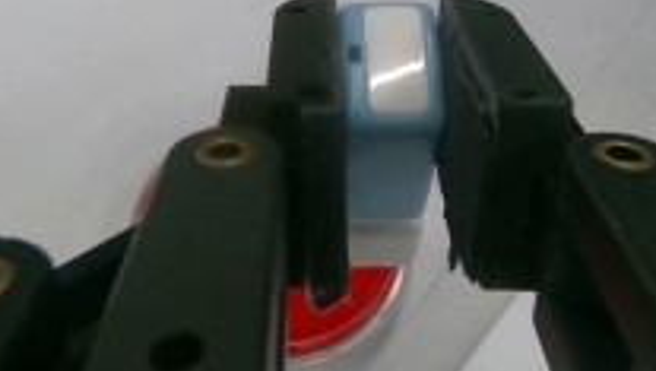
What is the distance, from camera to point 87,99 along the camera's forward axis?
0.742 feet

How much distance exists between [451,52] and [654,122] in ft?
0.638

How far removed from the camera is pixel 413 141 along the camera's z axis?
0.337 ft

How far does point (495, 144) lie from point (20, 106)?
18.2 cm

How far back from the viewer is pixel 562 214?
81mm

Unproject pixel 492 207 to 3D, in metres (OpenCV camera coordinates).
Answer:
(0.021, 0.003, 0.089)

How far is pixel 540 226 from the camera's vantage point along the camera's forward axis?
0.088 meters

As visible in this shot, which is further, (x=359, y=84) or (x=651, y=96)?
(x=651, y=96)

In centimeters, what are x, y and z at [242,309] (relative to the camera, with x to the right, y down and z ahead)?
(-0.7, 1.0, 5.9)

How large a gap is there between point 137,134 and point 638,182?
0.580 feet

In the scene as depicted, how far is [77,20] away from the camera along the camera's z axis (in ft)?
0.799

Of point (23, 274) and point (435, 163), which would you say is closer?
point (23, 274)

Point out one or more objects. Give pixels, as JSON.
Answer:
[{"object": "dish", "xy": [356, 312]}]

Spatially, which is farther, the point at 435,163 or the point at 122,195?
the point at 122,195

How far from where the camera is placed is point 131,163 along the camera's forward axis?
0.216 metres

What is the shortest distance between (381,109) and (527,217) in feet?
0.085

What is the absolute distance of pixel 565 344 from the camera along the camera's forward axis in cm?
8.1

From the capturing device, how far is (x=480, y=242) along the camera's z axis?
0.091 meters
